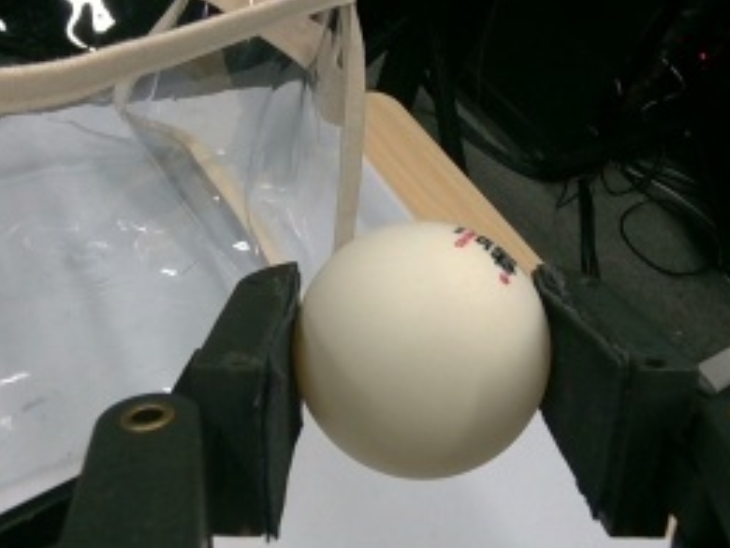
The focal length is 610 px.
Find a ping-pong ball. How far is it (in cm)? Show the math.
Pixel: (422, 327)
Edge pixels: (422, 223), (422, 476)
Apparent size = 476 - 223 = 253 px
Physical size ≈ 3.7 cm
Distance from the camera = focal length · physical size / apparent size = 610 · 3.7 / 253 = 8.9 cm
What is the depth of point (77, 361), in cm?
32.2
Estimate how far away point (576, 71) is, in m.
1.448
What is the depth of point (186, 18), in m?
0.376
